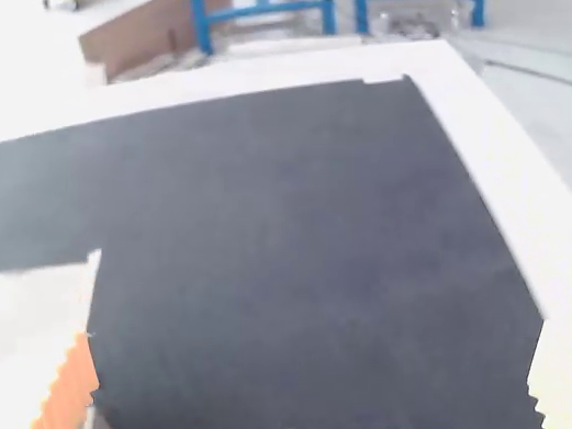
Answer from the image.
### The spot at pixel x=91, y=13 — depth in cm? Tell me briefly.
437.2 centimetres from the camera.

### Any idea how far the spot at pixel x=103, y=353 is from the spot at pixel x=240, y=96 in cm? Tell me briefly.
~54.1 centimetres

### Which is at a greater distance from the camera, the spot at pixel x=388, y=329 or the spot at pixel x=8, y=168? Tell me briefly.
The spot at pixel x=8, y=168 sits farther back.

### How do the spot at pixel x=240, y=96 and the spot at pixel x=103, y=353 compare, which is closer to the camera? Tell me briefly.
The nearer one is the spot at pixel x=103, y=353.

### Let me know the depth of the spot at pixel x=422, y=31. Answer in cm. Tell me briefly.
Estimated at 337.5 centimetres.

